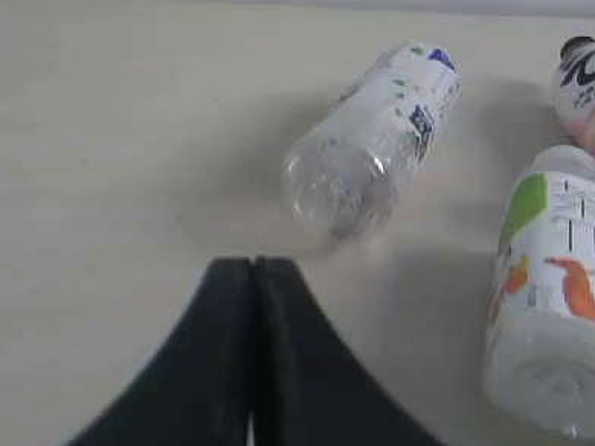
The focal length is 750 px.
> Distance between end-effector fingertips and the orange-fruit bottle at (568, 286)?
Approximately 246 millimetres
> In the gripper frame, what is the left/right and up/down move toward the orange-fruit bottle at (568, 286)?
Right by 133 millimetres; down by 110 millimetres
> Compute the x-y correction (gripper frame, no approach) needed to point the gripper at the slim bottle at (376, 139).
Right by 65 millimetres; down by 84 millimetres
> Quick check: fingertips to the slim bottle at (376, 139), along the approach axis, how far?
Approximately 274 millimetres
